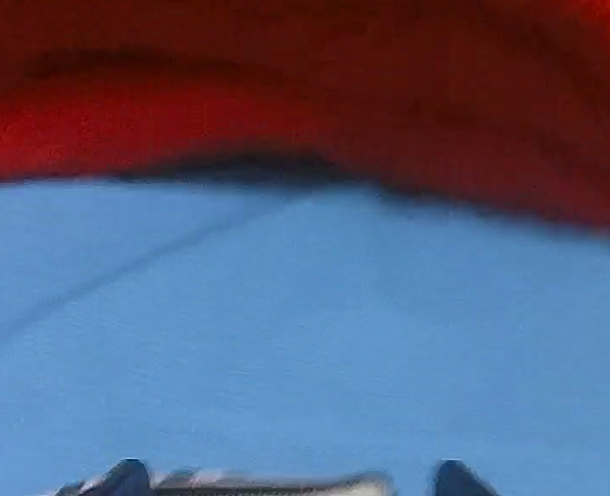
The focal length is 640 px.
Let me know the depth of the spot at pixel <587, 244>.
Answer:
It's roughly 359 mm from the lens.
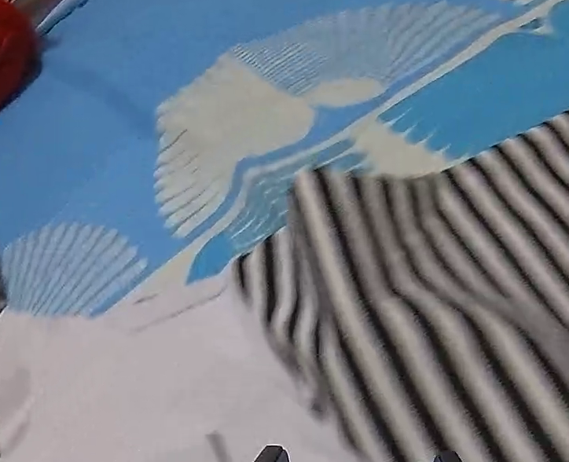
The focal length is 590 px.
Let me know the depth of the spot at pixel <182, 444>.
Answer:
It's roughly 252 mm from the lens.
